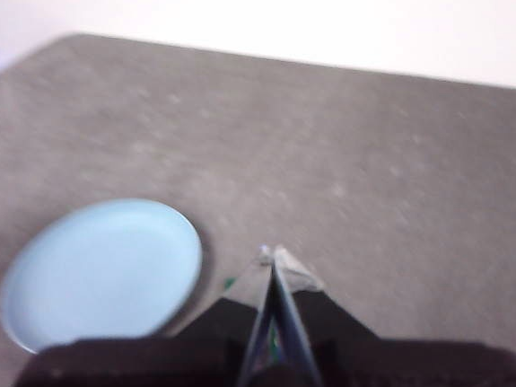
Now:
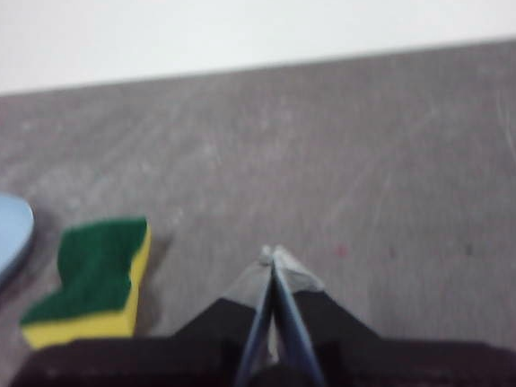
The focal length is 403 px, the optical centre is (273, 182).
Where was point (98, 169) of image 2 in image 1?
[241, 183]
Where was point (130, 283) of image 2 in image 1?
hidden
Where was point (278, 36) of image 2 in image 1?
[426, 48]
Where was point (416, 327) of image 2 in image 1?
out of view
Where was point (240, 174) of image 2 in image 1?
[369, 235]
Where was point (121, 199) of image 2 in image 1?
[262, 231]
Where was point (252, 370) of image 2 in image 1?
on the gripper
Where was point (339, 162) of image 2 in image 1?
[466, 252]
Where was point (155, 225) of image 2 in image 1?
hidden
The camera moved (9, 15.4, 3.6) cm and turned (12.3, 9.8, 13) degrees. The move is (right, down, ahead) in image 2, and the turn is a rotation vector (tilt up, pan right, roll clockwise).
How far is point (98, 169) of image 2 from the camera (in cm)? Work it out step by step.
Match in image 1: (241, 183)
Lens distortion: small
With the camera's turn undone = (241, 183) rotated by (-12.3, -9.8, -13) degrees = (180, 288)
Shift in y = 288 − 169 = 119 px
Pixels from centre = 288 − 182 = 106 px
Depth = (focal length × move down − pixels from centre × move ahead) ÷ shift = (403 × 15.4 − 106 × 3.6) ÷ 119 = (6206.2 − 381.6) ÷ 119 = 5824.6 ÷ 119 = 48.9 cm
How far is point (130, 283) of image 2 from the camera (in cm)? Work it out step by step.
Match in image 1: hidden, so can't triangulate
Estimated depth ≈ 27.5 cm
